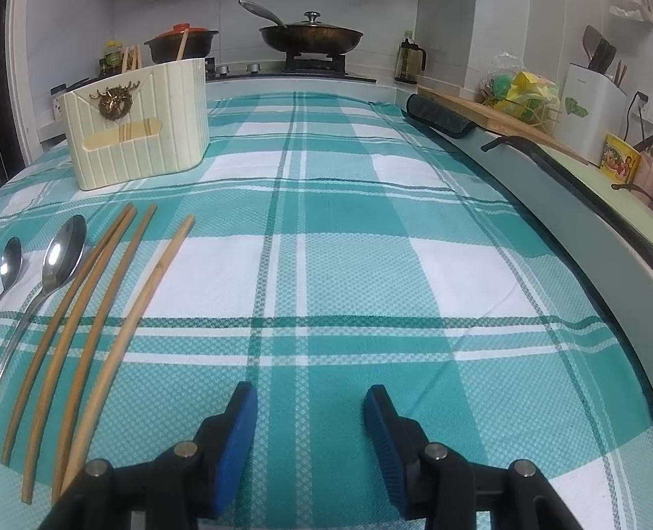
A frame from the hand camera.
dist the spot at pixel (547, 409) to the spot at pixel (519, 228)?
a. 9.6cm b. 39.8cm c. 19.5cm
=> c.
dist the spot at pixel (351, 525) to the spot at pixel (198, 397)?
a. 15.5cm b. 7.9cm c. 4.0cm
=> b.
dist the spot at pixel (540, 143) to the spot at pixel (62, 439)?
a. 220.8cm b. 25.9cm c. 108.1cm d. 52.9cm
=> d.
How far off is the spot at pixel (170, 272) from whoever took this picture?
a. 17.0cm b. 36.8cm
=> a.
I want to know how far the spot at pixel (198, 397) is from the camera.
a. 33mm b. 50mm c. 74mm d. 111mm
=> d.
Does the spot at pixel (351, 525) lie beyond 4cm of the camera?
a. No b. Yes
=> b.
